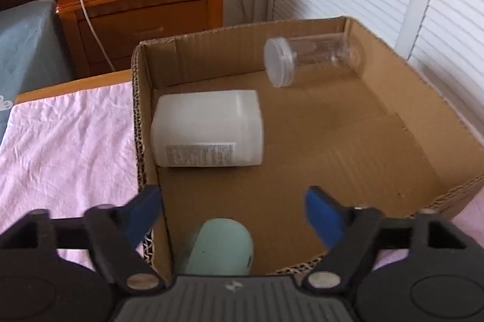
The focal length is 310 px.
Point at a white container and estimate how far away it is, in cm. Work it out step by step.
Position in the image: (199, 128)
Endpoints: (151, 130), (262, 127)
Apparent size = √((262 − 151)² + (130 − 127)²) = 111 px
Real size ≈ 8.2 cm
Distance from the camera = focal length × real size / apparent size = 310 × 8.2 / 111 = 22.9 cm
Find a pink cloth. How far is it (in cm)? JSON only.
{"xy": [67, 150], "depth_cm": 27.5}
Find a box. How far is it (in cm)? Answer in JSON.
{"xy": [368, 133], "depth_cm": 27.7}
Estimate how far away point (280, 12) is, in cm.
124.5
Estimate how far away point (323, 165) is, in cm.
25.2
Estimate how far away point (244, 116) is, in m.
0.233
